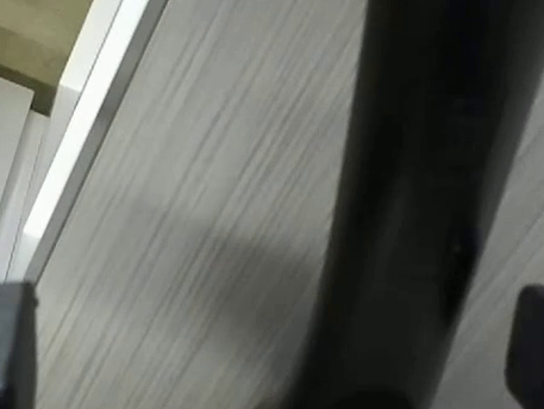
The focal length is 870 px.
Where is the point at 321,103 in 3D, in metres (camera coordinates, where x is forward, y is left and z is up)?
(0.230, -0.012, 0.026)

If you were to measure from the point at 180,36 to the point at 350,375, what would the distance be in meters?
0.09

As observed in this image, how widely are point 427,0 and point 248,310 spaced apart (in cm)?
13.3

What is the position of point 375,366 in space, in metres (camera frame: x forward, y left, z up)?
(0.187, -0.021, -0.033)

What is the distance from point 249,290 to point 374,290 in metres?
0.08

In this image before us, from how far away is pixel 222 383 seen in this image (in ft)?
0.88

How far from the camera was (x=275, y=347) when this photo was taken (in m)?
0.26

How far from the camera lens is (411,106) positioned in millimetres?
154

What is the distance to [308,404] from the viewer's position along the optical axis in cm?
19.3

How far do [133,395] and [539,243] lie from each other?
12.4 cm

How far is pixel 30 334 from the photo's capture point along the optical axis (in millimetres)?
133

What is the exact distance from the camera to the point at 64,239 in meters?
0.24

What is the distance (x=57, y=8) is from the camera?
3.588 feet

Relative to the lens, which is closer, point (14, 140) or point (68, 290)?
point (68, 290)

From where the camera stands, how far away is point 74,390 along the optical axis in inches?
10.38

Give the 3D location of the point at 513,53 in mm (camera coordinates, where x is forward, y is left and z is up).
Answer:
(150, -38, 24)

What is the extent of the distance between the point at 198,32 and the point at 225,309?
8.3 cm

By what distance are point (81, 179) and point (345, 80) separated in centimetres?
7.4

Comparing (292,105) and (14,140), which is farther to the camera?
(14,140)

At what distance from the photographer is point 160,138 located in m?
0.23
